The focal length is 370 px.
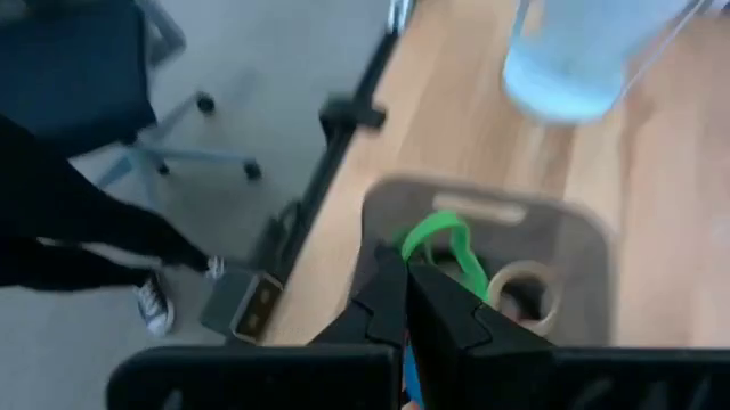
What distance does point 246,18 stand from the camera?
162.2cm

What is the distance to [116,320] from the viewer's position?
112.7 cm

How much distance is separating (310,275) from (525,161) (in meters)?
0.20

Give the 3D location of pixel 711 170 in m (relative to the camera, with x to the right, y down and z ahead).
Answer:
(0.275, -0.030, 0.294)

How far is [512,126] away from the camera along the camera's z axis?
0.33 meters

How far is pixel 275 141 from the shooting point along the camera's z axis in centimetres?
133.7

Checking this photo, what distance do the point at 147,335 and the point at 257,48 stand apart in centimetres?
115.3

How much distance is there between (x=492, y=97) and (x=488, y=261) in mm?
166

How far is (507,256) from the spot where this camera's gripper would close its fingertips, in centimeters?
16.7

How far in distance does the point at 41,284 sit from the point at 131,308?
0.35 m

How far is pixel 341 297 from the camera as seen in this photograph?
0.919 ft

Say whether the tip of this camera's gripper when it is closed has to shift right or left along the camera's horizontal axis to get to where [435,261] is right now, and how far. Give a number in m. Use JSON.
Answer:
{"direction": "right", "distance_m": 0.039}

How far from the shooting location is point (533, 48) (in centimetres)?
32.0

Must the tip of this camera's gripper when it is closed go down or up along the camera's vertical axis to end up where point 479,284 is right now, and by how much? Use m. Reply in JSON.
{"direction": "down", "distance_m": 0.030}

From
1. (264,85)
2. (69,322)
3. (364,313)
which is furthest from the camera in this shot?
(264,85)

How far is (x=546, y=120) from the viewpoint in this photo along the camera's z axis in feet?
1.07

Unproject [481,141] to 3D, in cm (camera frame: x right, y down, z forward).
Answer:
(10.1, -5.8, 32.4)

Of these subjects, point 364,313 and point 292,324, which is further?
point 292,324

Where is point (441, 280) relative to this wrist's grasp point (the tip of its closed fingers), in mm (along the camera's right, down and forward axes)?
(7, -1, -23)

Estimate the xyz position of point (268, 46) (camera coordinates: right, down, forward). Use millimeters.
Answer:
(-410, -674, 1538)

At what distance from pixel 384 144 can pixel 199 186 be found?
1131mm

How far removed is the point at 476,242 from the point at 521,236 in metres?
0.03

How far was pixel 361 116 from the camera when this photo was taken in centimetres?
34.0

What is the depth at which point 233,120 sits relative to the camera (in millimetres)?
1394

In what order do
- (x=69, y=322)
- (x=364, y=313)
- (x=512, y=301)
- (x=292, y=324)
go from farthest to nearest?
(x=69, y=322) → (x=292, y=324) → (x=512, y=301) → (x=364, y=313)

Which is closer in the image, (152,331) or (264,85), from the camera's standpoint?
(152,331)

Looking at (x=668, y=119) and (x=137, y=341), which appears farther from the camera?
(x=137, y=341)
